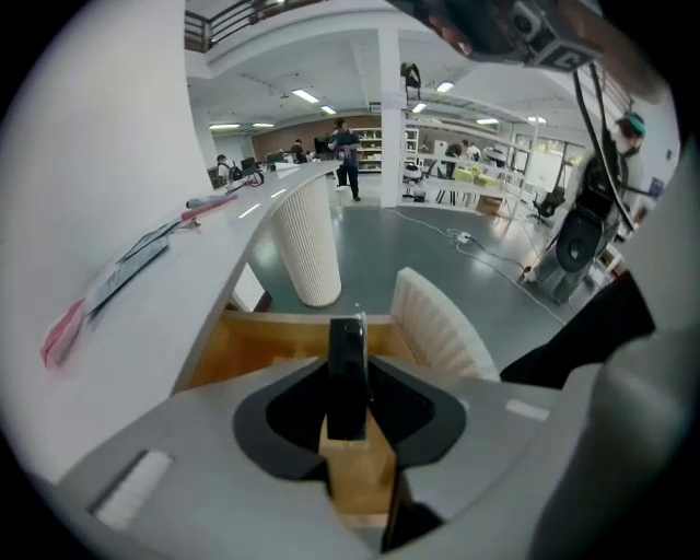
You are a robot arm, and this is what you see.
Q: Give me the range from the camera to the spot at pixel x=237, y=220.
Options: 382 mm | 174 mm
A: 174 mm
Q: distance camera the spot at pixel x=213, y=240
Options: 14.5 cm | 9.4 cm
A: 14.5 cm
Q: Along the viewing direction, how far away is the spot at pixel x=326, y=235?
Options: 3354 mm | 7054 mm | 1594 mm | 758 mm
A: 758 mm
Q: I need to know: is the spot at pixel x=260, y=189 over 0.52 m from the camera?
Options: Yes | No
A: No
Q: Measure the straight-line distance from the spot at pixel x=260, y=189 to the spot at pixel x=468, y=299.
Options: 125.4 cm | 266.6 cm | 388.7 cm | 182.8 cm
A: 125.4 cm
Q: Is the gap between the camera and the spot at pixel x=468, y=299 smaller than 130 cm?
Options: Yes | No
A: Yes
